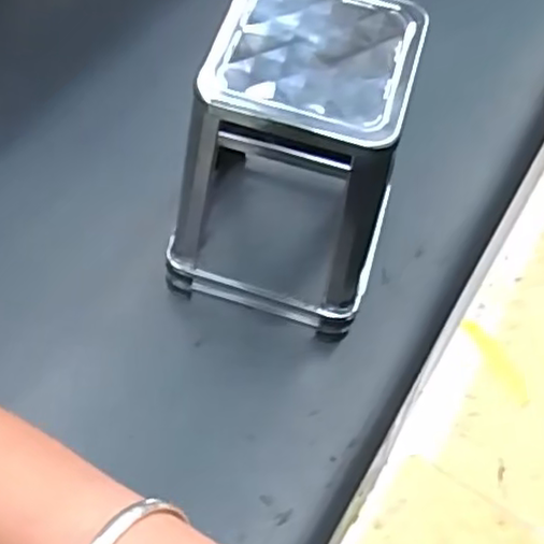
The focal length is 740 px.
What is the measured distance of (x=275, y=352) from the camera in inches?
55.15

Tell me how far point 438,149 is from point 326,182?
1.517 feet

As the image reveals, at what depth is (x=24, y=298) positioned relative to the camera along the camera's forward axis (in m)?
1.546

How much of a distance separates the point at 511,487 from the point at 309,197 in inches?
40.35

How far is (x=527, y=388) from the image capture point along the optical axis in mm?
580

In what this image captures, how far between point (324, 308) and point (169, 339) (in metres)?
0.317

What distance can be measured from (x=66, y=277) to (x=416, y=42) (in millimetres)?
887

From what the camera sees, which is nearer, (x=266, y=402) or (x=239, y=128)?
(x=239, y=128)

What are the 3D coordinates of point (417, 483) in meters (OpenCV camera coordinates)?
(0.104, 0.151, 0.534)

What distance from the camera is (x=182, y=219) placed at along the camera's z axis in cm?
124.6

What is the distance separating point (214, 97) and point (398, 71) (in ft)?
0.816

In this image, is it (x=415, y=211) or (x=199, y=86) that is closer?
(x=199, y=86)

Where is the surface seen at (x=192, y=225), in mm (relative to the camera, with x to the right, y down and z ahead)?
(-136, -81, 1254)

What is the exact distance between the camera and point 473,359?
591 mm

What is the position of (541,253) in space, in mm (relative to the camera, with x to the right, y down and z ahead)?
(229, -16, 638)

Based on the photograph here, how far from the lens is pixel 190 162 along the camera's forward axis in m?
1.112

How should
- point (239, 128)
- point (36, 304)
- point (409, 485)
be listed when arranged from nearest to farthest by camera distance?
point (409, 485), point (239, 128), point (36, 304)

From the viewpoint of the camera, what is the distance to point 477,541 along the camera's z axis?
523 millimetres

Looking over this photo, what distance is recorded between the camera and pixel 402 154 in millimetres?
1769

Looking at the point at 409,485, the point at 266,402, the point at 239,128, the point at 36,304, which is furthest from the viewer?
the point at 36,304

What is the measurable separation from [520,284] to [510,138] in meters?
1.304

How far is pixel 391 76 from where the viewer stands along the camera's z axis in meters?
0.984
